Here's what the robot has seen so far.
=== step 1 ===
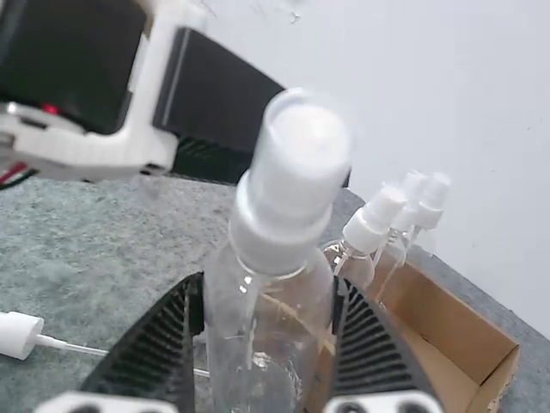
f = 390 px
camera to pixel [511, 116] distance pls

Estimated at 16.5 inches.

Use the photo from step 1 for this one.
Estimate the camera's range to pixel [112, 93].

Its depth is about 3.3 inches.

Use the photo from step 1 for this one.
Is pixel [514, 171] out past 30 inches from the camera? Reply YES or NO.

NO

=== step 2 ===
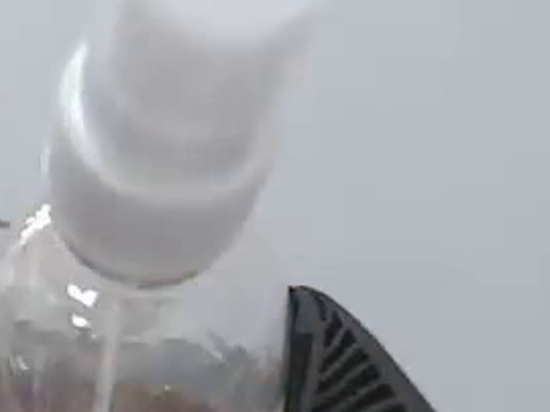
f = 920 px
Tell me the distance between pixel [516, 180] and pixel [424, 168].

That's roughly 1.8 inches.

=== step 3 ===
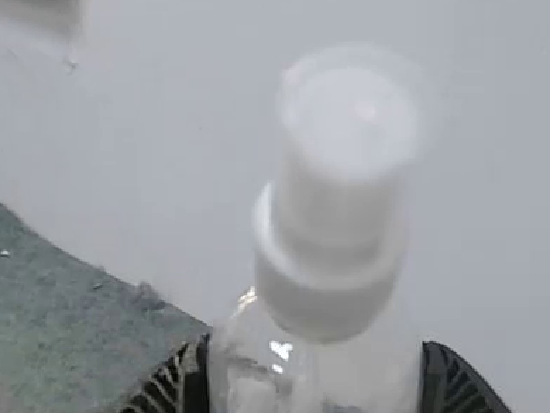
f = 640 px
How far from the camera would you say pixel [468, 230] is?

The depth is 17.3 inches.

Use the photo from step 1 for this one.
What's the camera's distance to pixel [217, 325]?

Looks like 4.7 inches.

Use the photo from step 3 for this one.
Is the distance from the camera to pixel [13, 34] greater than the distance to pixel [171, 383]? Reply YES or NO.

YES

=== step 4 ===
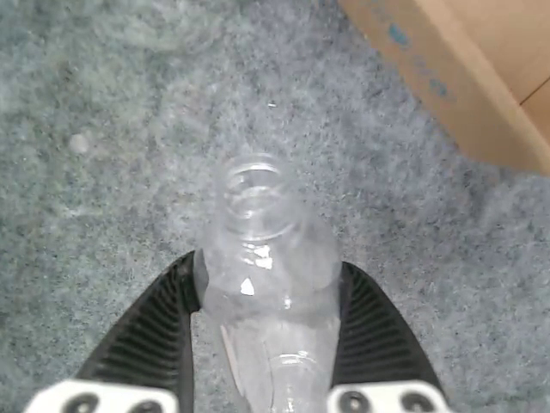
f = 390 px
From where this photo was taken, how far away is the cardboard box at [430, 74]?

Roughly 5.4 inches from the viewpoint.

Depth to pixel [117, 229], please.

About 6.8 inches.

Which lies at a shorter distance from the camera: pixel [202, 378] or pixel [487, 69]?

That's pixel [487, 69].

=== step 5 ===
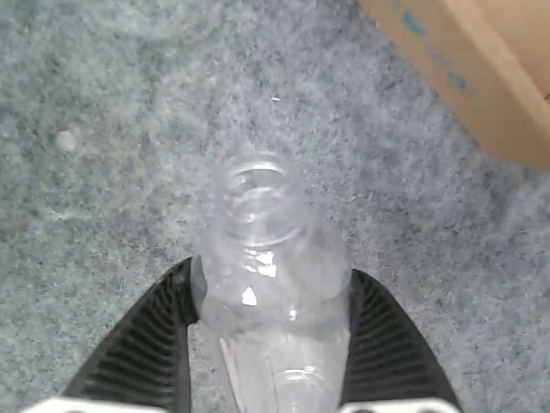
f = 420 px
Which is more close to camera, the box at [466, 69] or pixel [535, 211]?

Closer: the box at [466, 69]

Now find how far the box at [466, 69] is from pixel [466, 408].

6.2 inches or so.

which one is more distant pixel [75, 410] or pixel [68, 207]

It's pixel [68, 207].

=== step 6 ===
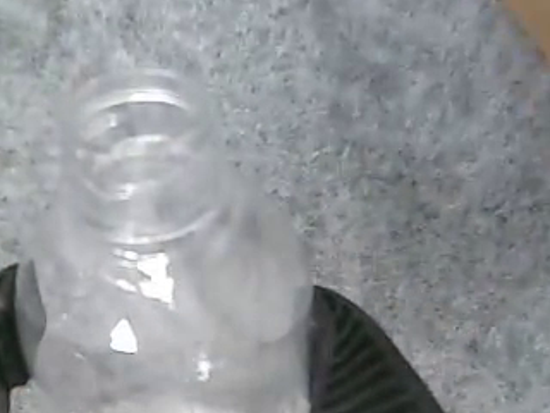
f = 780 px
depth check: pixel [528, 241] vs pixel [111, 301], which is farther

Pixel [528, 241] is the farther one.

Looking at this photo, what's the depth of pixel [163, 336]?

Around 5.0 inches.

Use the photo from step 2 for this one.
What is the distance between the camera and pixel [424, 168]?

Depth: 19.7 inches.

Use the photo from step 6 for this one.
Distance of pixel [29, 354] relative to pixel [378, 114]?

Estimated: 3.6 inches.

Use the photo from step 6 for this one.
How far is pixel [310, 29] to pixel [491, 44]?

About 1.6 inches, straight-line.

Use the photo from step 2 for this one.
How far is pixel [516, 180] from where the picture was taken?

I'd estimate 19.2 inches.

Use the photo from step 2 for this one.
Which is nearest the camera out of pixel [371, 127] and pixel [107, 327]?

The nearer one is pixel [107, 327].

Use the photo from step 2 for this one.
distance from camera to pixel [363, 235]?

That's 20.6 inches.

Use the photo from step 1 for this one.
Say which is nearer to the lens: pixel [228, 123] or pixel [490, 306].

Pixel [228, 123] is nearer the lens.

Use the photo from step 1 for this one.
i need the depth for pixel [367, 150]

Approximately 21.5 inches.

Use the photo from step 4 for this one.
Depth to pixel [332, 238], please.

That's 7.0 inches.

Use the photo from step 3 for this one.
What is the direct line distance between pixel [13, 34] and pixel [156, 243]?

Roughly 9.5 inches in a straight line.

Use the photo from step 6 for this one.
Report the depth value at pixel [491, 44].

About 6.9 inches from the camera.

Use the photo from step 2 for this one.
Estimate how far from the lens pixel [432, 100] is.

I'd estimate 19.2 inches.

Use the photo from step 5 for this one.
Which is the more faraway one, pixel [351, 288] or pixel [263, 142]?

pixel [263, 142]

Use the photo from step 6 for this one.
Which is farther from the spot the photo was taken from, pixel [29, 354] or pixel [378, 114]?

That would be pixel [378, 114].

